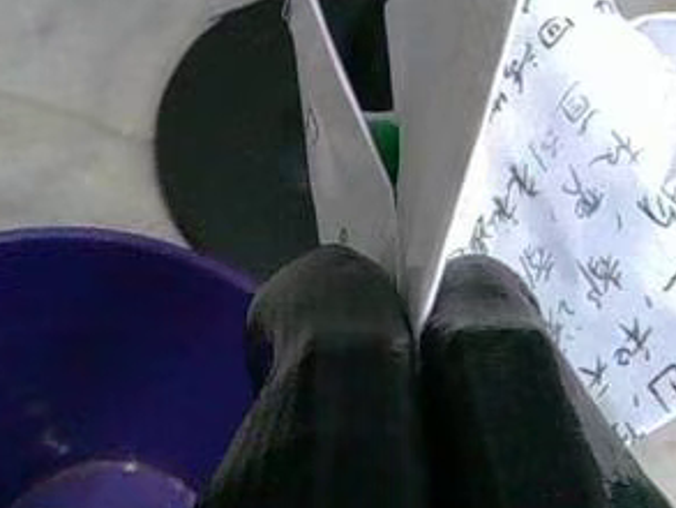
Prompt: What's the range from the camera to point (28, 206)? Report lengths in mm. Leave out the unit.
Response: 702

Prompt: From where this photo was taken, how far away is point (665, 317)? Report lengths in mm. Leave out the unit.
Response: 117

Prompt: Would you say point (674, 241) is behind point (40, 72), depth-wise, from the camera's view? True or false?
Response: False.

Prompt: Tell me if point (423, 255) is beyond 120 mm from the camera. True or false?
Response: False.

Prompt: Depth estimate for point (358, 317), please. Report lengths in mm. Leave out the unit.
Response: 72

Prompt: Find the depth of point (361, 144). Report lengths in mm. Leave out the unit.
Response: 107

